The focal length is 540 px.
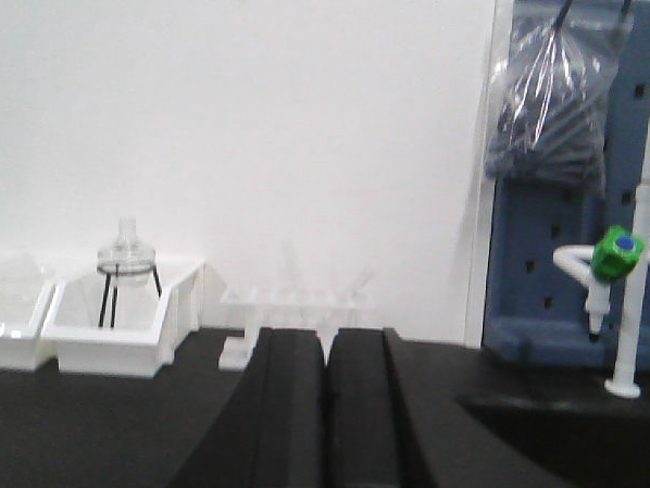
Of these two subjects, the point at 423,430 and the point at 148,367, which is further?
the point at 148,367

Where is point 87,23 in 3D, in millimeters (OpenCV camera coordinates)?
(-374, -349, 847)

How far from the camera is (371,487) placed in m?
0.078

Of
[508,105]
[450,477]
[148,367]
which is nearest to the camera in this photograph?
[450,477]

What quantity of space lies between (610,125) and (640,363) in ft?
1.165

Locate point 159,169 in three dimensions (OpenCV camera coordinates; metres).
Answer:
(-0.272, -0.124, 0.887)

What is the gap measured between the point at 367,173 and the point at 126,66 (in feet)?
1.384

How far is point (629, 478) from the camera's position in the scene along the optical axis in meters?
0.712

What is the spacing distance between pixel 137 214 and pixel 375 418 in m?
0.876

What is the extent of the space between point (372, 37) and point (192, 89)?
297 millimetres

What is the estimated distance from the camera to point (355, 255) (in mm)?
902

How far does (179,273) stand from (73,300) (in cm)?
16.4

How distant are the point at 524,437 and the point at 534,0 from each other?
2.018 ft

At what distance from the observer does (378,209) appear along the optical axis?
2.910 feet

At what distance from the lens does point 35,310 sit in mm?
717

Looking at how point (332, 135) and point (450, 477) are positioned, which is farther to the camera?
point (332, 135)

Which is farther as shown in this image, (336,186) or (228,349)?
(336,186)

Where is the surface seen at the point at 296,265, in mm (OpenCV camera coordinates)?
(-48, 36, 908)

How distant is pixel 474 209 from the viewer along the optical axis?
2.892 feet

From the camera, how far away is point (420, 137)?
0.865m

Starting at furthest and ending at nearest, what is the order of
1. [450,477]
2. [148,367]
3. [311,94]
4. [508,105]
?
[311,94] → [508,105] → [148,367] → [450,477]

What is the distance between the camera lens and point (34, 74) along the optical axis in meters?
0.864

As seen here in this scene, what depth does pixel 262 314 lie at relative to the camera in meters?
0.777
